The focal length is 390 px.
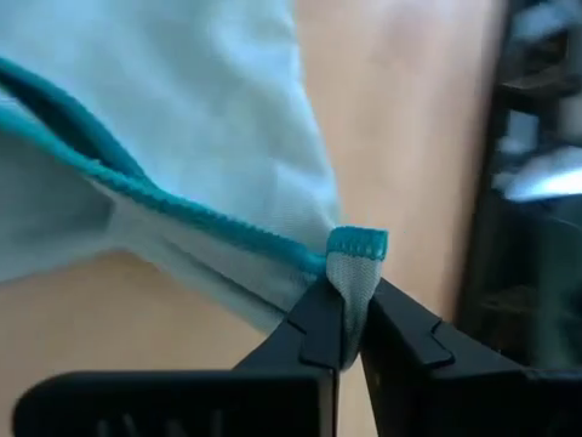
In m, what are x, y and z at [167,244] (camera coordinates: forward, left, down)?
(0.120, 0.037, 0.008)

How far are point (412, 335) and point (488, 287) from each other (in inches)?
7.09

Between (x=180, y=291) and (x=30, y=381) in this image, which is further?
(x=180, y=291)

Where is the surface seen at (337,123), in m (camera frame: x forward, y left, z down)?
(0.187, -0.022, -0.045)

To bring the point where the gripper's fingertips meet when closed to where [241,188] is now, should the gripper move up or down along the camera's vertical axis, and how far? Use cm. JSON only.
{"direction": "up", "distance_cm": 3.1}

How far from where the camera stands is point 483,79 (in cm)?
25.9

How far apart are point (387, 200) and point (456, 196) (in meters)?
0.057

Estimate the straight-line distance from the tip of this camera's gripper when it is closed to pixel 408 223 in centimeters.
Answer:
10.5

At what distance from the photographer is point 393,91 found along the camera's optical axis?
8.29 inches

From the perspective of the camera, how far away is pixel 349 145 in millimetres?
189

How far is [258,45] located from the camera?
16.5 centimetres

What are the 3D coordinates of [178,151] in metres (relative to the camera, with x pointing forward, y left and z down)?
(0.141, 0.039, -0.024)

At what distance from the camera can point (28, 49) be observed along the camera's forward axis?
0.404 feet

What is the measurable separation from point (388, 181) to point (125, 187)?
0.134 meters

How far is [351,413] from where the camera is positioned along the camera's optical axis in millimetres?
168

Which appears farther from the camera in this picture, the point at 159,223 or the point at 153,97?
the point at 153,97

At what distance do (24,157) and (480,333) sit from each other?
22.0 centimetres

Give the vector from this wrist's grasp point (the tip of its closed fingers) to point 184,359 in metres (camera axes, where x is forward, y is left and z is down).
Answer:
(0.028, 0.052, 0.029)

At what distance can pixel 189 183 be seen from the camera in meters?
0.139

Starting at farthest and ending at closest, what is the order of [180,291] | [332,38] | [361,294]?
1. [332,38]
2. [180,291]
3. [361,294]

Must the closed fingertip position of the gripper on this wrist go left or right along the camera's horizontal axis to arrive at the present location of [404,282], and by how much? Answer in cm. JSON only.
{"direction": "right", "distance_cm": 4.2}

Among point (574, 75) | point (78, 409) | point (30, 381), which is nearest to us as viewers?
point (78, 409)

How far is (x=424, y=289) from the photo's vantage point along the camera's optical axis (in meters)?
0.202

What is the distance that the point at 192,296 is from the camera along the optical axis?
0.462 feet

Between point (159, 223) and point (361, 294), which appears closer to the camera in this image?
point (361, 294)

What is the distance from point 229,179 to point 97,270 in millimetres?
52
